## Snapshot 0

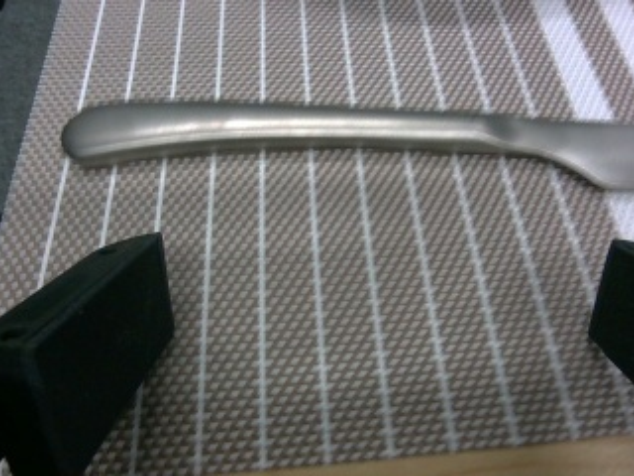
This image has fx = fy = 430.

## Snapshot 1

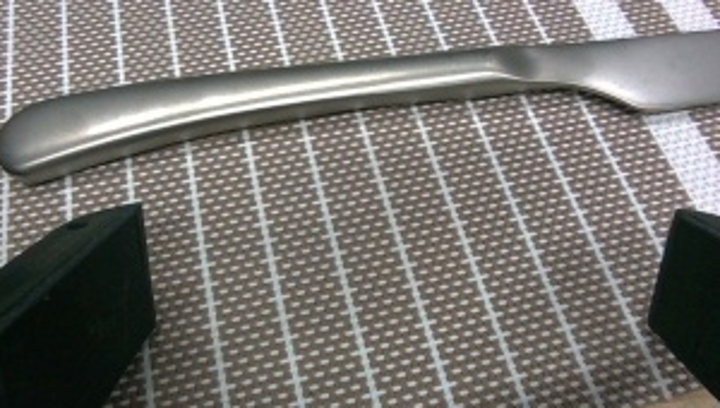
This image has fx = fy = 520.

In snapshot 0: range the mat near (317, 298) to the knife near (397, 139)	4.6 cm
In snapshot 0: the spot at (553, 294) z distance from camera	9.8 cm
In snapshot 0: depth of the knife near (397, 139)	11.2 cm
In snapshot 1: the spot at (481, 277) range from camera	10.3 cm
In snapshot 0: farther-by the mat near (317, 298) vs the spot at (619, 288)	2.3 cm
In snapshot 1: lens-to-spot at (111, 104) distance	10.9 cm
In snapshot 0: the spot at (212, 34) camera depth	13.4 cm
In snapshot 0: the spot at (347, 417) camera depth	8.9 cm
